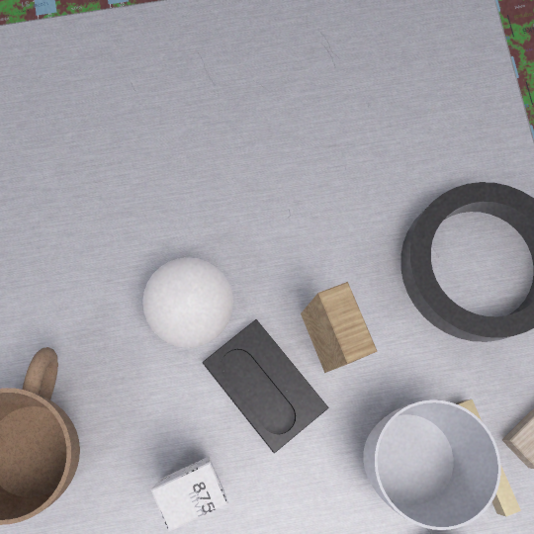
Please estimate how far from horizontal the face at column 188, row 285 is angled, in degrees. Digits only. 12
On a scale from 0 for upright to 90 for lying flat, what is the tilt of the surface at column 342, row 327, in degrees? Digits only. 90
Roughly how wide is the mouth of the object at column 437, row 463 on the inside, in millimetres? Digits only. 67
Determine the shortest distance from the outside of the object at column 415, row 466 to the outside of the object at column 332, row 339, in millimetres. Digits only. 35
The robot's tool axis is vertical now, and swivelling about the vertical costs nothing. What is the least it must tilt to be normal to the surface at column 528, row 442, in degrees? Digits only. 0
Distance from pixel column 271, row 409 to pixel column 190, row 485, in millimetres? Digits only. 105
